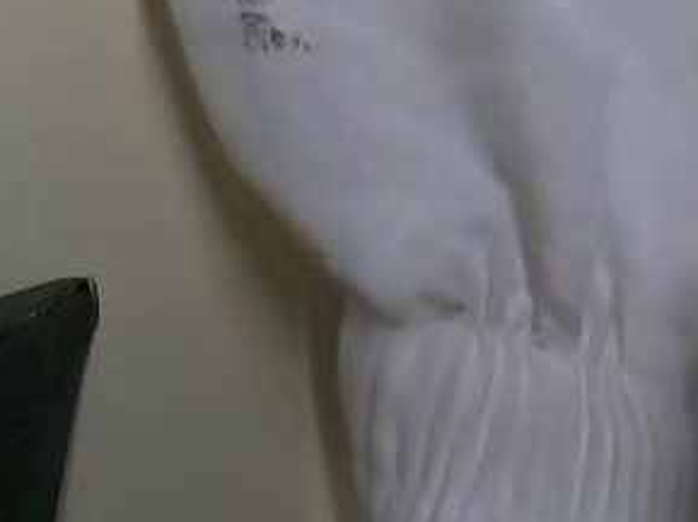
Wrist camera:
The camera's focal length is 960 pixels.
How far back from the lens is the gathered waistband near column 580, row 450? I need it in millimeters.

97 mm

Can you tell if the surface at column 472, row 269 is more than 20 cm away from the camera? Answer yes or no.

No

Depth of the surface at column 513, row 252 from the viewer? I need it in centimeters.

9.9 cm

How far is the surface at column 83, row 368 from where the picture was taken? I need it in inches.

3.8 in

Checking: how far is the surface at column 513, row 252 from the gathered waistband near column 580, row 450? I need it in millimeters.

21 mm

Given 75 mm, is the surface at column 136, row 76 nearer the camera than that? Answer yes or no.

No

